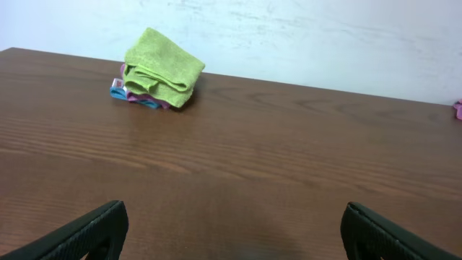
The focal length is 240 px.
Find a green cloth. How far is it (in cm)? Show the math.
Position in the image: (162, 68)
Edges: (127, 50), (191, 92)
Apparent size = √((191 − 127)² + (92 − 50)²) = 77 px
Real size ≈ 13.4 cm
Depth = focal length × real size ÷ apparent size = 240 × 13.4 ÷ 77 = 41.8 cm
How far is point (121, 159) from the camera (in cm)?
33.1
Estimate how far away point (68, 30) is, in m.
0.59
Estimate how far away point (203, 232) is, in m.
0.26
